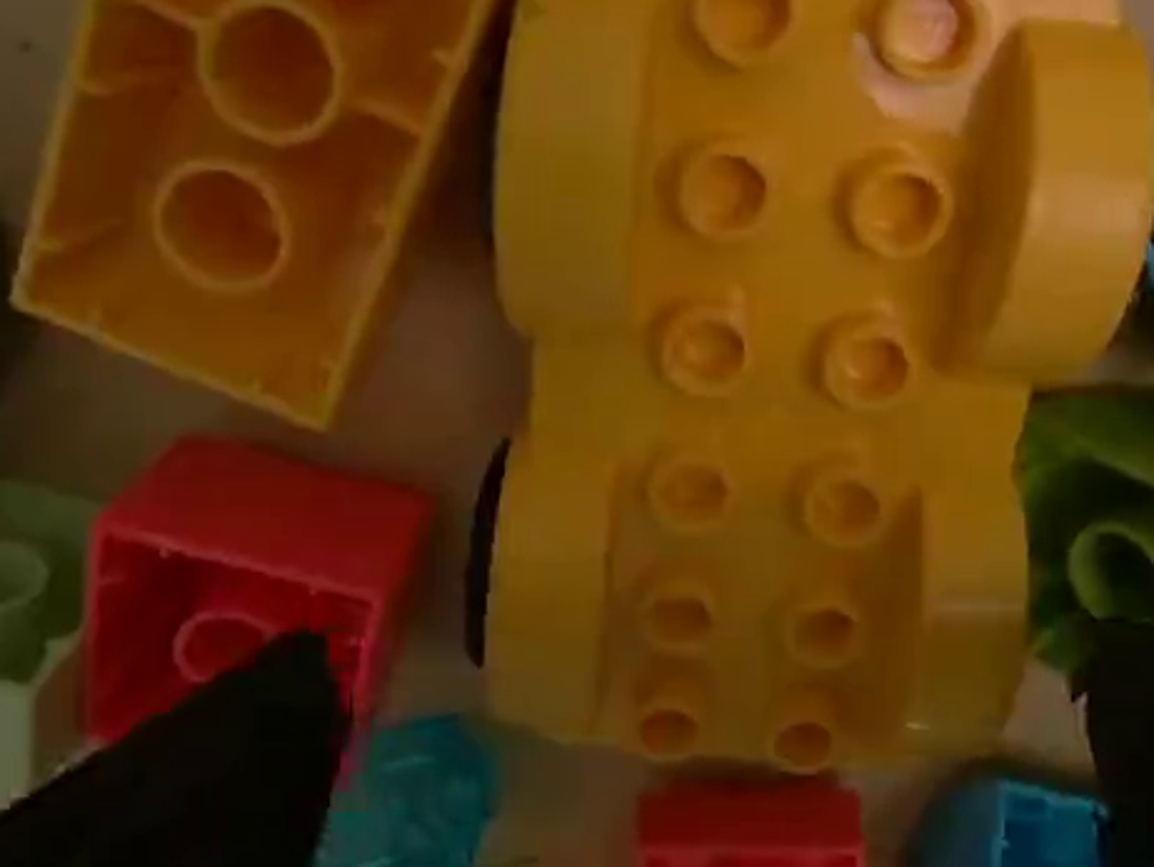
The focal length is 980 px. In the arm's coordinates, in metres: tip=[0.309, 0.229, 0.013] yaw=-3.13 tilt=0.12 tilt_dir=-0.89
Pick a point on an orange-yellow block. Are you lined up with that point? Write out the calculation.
Orange-yellow block: at (293, 51)
Spot straight below the gripper: (721, 626)
Offset right in the picture ≈ -0.040 m
Offset up in the picture ≈ 0.057 m
Picture right, in the arm's axes = (cos(yaw), sin(yaw)) = (cos(-3.13), sin(-3.13)) = (-1.000, -0.012)
Picture up, in the arm's axes = (-sin(yaw), cos(yaw)) = (0.012, -1.000)
Move = offset right × picture right + offset up × picture up = -0.040 × (-1.000, -0.012) + 0.057 × (0.012, -1.000) = (0.041, -0.057) m
Target = tip + move = (0.309, 0.229) + (0.041, -0.057) = (0.350, 0.172) m
Distance to move = √(0.041² + (-0.057)²) = 0.070 m
Lined up (within 0.02 m)? 0.070 ≥ 0.02, so no
